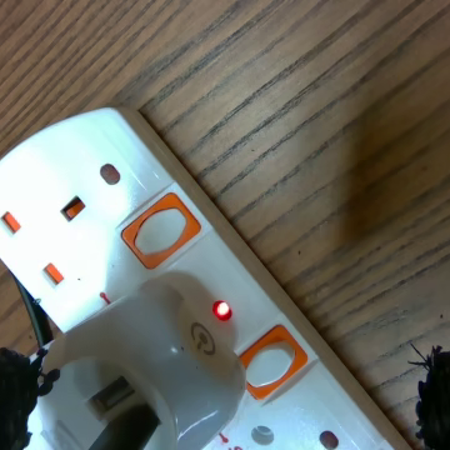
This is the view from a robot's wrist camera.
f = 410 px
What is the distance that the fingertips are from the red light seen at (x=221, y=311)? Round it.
3 cm
